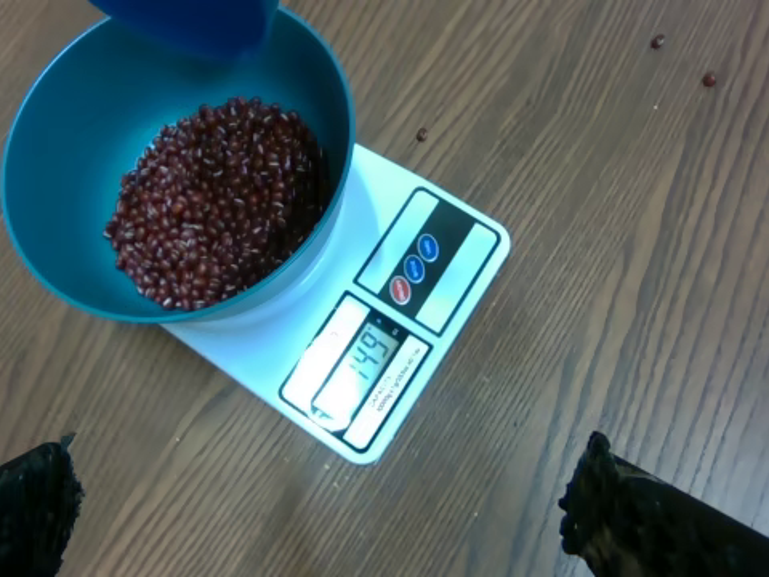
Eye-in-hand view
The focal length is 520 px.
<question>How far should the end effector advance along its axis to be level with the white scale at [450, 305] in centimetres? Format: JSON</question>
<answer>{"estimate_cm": 17.6}</answer>
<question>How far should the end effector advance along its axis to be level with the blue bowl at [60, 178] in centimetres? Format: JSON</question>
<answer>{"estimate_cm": 19.6}</answer>
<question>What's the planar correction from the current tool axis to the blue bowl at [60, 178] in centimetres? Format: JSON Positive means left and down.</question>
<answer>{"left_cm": 14.1, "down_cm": -0.6}</answer>
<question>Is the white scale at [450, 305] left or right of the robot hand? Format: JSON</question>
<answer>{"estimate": "right"}</answer>
